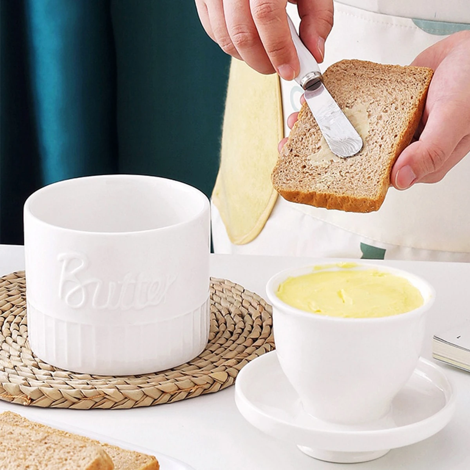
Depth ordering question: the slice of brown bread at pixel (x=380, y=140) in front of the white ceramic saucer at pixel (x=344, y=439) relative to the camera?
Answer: nope
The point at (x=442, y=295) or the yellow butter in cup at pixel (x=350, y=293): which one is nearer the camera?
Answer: yellow butter in cup at pixel (x=350, y=293)
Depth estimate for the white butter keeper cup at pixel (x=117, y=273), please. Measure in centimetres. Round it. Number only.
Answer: 65
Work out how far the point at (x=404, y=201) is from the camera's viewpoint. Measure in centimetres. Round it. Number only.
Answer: 91
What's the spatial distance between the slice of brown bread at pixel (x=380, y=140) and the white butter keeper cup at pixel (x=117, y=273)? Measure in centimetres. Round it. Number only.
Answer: 22
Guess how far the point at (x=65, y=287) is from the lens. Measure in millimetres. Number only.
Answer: 653
